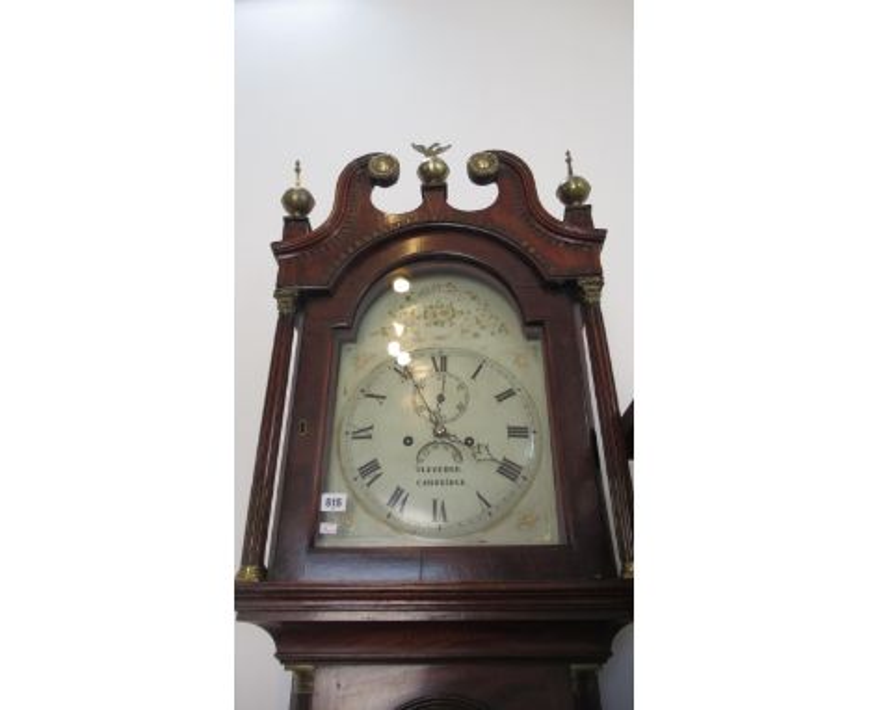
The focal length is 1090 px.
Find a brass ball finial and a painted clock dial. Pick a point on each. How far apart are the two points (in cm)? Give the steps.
Brass ball finial: at (573, 186), depth ~ 163.3 cm
Painted clock dial: at (441, 422), depth ~ 155.5 cm
Offset in the image plane ~ 40.2 cm
Depth offset = 163.3 - 155.5 = 7.8 cm
Total distance = sqrt(offset in the image plane**2 + depth offset**2) = sqrt(40.2**2 + 7.8**2) = 40.9 cm
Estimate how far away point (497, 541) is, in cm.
146.3
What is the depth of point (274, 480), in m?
1.48
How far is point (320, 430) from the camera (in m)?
1.53
